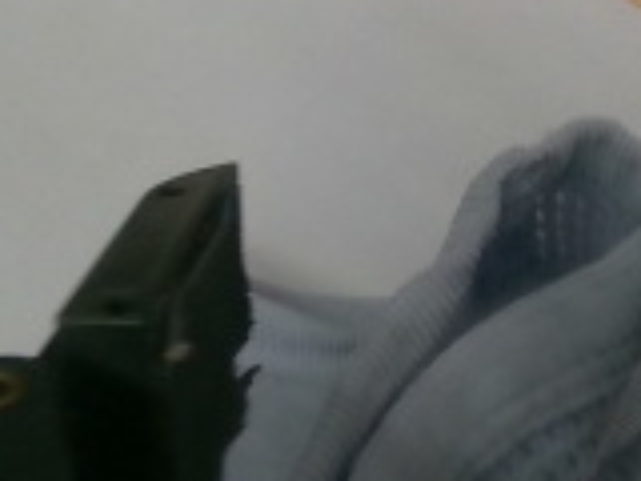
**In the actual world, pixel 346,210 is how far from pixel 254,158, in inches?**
1.2 inches

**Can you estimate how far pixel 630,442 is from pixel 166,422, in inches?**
5.1 inches

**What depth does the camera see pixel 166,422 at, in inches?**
2.9 inches

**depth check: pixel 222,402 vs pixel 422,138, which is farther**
pixel 422,138

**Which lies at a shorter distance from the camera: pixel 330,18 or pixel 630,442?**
pixel 630,442

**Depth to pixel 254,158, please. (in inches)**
9.1 inches

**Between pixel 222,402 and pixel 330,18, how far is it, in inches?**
7.1 inches

